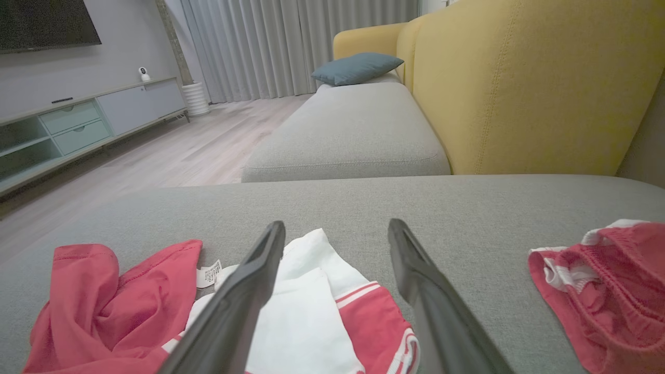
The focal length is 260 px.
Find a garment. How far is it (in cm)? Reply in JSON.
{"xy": [109, 317], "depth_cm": 22.2}
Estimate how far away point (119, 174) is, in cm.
175.1
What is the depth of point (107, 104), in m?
1.985
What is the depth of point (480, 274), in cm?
24.7
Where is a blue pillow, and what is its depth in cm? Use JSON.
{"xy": [351, 70], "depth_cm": 154.2}
